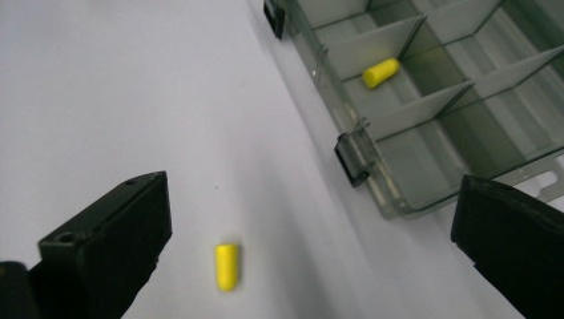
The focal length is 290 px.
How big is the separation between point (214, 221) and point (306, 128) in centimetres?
8.2

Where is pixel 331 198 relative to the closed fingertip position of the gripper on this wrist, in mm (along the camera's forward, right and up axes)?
(63, 22, -17)

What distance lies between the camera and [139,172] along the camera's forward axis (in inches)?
7.16

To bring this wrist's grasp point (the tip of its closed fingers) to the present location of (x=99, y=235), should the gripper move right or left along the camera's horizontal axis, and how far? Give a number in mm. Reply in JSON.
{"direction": "left", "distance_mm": 45}

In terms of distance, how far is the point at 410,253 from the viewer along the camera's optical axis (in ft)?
0.540

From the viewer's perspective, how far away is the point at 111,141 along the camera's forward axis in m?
0.189

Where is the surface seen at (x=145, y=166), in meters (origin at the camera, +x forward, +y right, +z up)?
(0.183, -0.086, -0.005)

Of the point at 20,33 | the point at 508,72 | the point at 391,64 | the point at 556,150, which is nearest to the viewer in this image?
the point at 556,150

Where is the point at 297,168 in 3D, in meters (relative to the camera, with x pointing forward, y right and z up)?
(0.181, 0.010, -0.006)

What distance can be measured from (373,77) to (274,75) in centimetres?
6.6

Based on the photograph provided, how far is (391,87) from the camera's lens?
197 millimetres

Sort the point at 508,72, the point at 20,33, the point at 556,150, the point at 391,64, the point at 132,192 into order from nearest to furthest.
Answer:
the point at 132,192 < the point at 556,150 < the point at 508,72 < the point at 391,64 < the point at 20,33

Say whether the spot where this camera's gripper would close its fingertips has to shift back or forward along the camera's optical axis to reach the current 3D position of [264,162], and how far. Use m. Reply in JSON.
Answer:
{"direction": "forward", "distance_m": 0.070}

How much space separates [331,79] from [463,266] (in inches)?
5.08

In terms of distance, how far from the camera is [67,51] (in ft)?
0.693

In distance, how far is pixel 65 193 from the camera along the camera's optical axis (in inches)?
7.02

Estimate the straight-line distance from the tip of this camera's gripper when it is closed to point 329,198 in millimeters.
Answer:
68

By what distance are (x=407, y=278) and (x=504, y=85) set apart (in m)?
0.136

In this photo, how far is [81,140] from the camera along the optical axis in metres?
0.189

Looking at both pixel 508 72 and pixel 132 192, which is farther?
pixel 508 72

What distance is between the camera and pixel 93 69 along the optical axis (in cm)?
20.6

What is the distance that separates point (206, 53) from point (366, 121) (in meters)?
0.130

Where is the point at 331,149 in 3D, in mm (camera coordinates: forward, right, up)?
(185, 32, 6)

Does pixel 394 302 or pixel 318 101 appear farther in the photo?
pixel 318 101

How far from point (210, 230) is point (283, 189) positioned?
50 mm

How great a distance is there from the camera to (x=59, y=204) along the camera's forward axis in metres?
0.176
